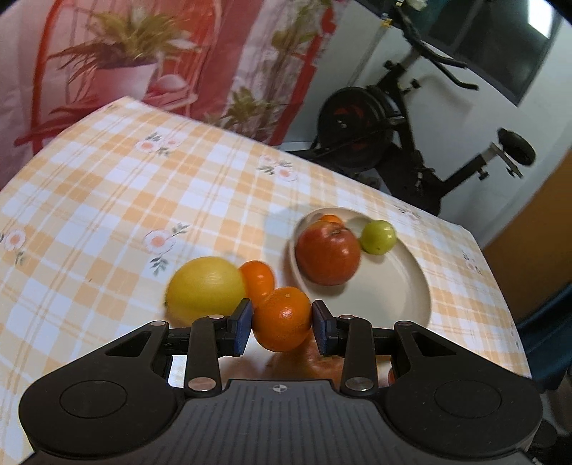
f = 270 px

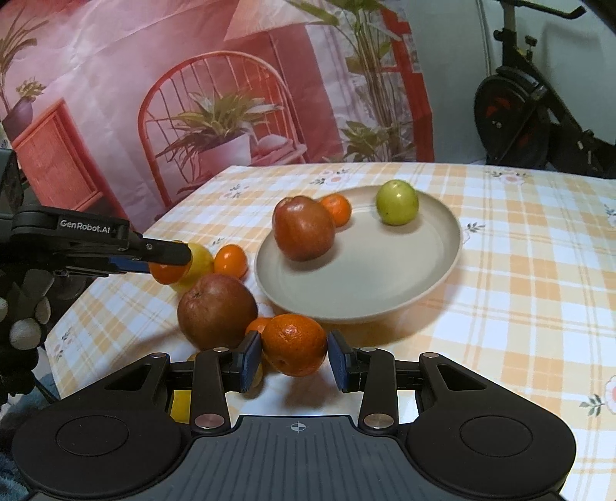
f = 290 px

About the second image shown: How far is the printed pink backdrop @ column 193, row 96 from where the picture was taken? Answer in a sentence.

From the lens, the printed pink backdrop @ column 193, row 96 is about 59 centimeters away.

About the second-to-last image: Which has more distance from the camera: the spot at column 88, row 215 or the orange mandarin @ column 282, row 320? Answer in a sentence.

For the orange mandarin @ column 282, row 320 versus the spot at column 88, row 215, the deeper object is the spot at column 88, row 215.

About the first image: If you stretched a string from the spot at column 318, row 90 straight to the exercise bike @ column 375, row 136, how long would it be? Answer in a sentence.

The distance from the spot at column 318, row 90 to the exercise bike @ column 375, row 136 is 46 centimeters.

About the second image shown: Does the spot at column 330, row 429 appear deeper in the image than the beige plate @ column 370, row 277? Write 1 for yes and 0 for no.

0

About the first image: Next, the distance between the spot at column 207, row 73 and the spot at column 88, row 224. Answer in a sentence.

distance from the spot at column 207, row 73 to the spot at column 88, row 224 is roughly 54 centimeters

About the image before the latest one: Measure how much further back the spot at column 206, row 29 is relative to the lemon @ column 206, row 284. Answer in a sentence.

Relative to the camera, the spot at column 206, row 29 is deeper than the lemon @ column 206, row 284 by 27 centimeters.

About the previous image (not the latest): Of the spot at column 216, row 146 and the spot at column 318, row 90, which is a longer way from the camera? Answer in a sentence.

Between the spot at column 216, row 146 and the spot at column 318, row 90, the one lying at greater depth is the spot at column 318, row 90.

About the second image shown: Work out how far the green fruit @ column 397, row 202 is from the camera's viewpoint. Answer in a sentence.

The green fruit @ column 397, row 202 appears at a camera distance of 26 centimeters.

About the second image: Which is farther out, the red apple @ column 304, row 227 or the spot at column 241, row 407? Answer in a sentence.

Of the two, the red apple @ column 304, row 227 and the spot at column 241, row 407, the farther is the red apple @ column 304, row 227.

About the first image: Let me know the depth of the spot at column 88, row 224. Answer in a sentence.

The depth of the spot at column 88, row 224 is 22 centimeters.

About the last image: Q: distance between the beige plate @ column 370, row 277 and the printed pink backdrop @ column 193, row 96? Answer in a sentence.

The beige plate @ column 370, row 277 and the printed pink backdrop @ column 193, row 96 are 64 centimeters apart.

